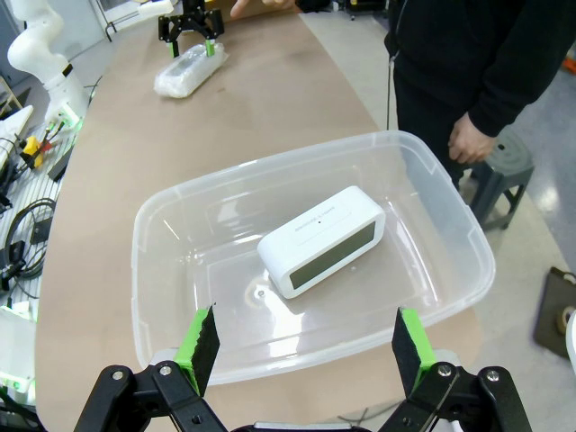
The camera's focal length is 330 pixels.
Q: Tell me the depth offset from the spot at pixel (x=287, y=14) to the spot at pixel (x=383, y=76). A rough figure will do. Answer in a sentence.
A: With the spot at pixel (x=287, y=14) set to zero depth, the spot at pixel (x=383, y=76) sits at 1.16 meters.
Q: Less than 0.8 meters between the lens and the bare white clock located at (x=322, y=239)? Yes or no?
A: yes
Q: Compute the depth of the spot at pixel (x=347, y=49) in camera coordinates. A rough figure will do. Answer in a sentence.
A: Along the camera's viewing axis, the spot at pixel (x=347, y=49) is 2.21 meters out.
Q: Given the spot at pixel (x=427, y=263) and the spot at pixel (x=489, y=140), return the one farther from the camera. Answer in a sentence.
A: Between the spot at pixel (x=427, y=263) and the spot at pixel (x=489, y=140), the object deeper in the scene is the spot at pixel (x=489, y=140).
